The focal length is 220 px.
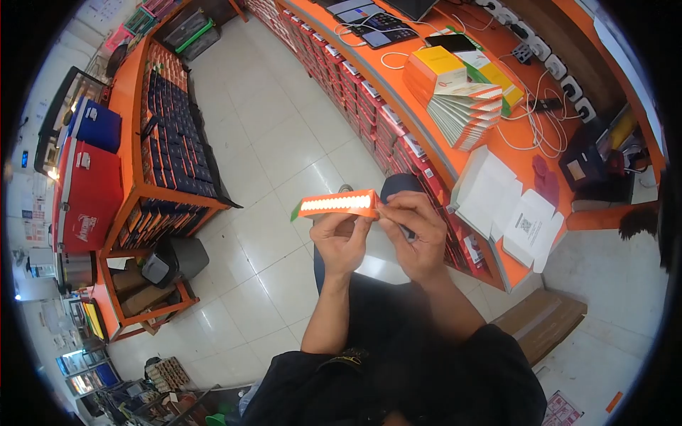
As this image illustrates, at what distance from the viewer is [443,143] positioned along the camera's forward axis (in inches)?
17.44

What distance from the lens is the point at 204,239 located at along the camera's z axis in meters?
1.412

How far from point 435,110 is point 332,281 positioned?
40.8 centimetres

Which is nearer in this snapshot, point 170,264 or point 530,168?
point 530,168

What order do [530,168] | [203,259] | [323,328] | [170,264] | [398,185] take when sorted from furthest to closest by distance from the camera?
[203,259], [170,264], [398,185], [530,168], [323,328]

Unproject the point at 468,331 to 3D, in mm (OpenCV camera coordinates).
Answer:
(224, 198, 298)

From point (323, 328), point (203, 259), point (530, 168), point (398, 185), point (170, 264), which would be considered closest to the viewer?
point (323, 328)

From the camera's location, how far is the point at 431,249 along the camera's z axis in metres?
0.253

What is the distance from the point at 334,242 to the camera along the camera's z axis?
301 millimetres

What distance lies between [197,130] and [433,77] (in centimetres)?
165.1

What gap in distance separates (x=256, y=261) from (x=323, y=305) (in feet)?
3.647

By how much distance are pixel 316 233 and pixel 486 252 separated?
0.435 meters

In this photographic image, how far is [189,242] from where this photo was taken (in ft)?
4.534

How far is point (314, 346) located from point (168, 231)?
131.6 cm

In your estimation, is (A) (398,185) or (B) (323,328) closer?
(B) (323,328)

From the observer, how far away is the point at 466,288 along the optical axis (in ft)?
4.031

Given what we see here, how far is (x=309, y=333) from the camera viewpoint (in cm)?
36.1

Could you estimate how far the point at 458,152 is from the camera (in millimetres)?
430

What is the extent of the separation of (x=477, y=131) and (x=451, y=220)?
288 mm

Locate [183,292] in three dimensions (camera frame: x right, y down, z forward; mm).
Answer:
(-1203, 560, 1276)

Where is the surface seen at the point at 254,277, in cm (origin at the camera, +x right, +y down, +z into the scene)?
(-58.2, 39.6, 135.5)

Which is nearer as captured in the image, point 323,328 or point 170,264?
point 323,328

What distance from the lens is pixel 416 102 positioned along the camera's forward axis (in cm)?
44.7
